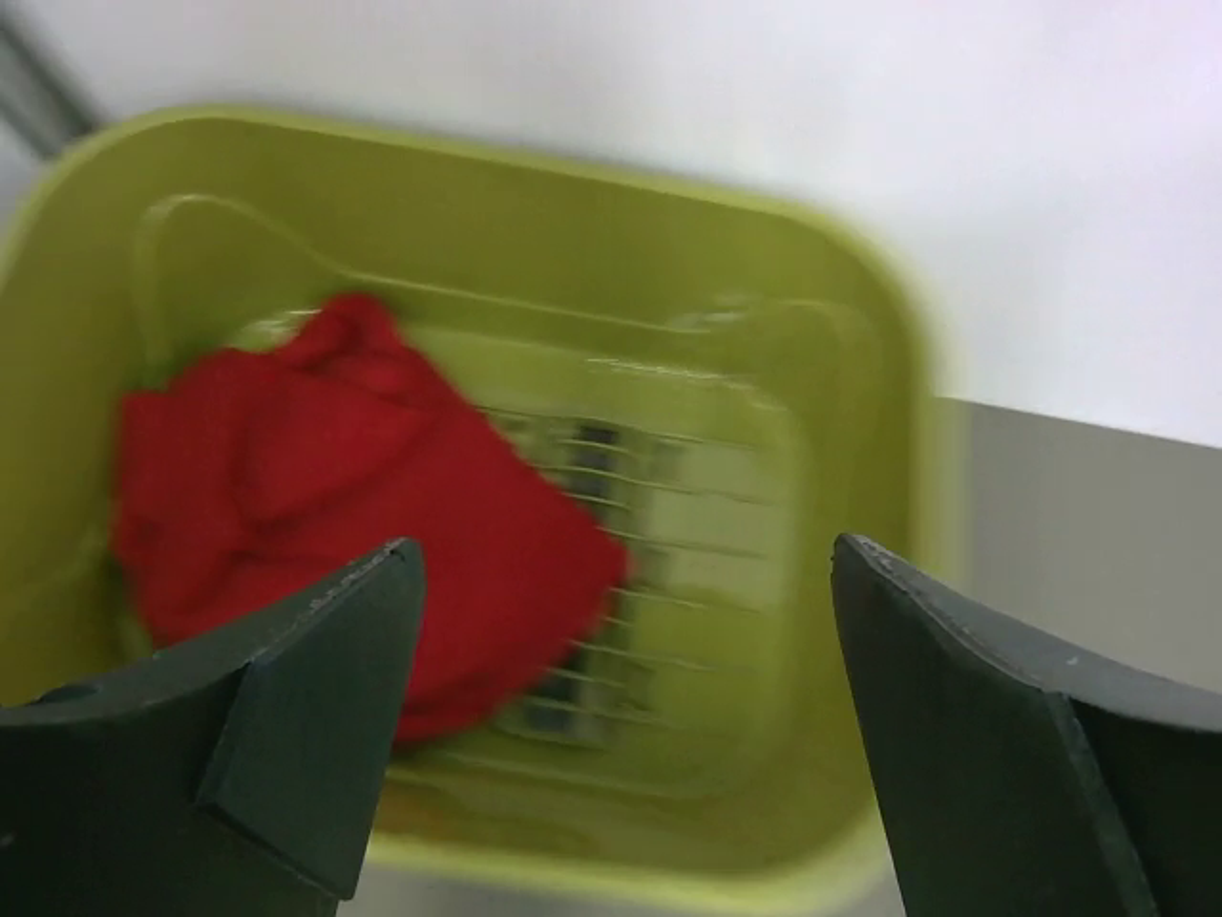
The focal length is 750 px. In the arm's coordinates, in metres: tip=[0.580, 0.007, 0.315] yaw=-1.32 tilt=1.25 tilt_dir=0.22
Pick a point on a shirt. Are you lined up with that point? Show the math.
Shirt: at (333, 509)
Going straight down, the gripper lands at: (584, 675)
Gap right in the picture ≈ -0.125 m
Gap up in the picture ≈ 0.072 m
Picture right, in the arm's axes = (cos(yaw), sin(yaw)) = (cos(-1.32), sin(-1.32)) = (0.248, -0.969)
Picture up, in the arm's axes = (-sin(yaw), cos(yaw)) = (0.969, 0.248)
Move = gap right × picture right + gap up × picture up = -0.125 × (0.248, -0.969) + 0.072 × (0.969, 0.248) = (0.039, 0.139) m
New position = tip + move = (0.580, 0.007) + (0.039, 0.139) = (0.619, 0.146) m
Length of the move = √(0.039² + 0.139²) = 0.144 m
Lined up (within 0.02 m)? 0.144 ≥ 0.02, so no
